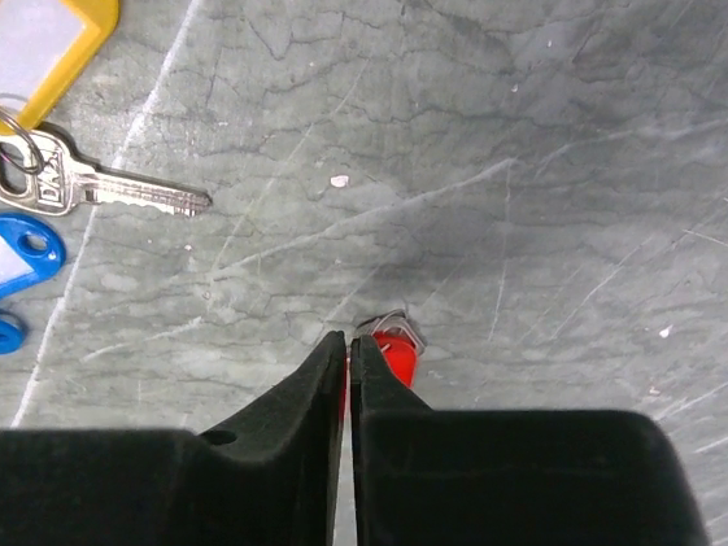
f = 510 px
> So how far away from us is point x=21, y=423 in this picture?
roughly 0.190 metres
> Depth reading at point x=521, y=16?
roughly 0.114 metres
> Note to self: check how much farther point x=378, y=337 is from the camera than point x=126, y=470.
roughly 0.136 metres
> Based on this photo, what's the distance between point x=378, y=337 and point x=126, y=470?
roughly 0.138 metres
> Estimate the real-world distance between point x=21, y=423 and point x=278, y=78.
roughly 0.165 metres
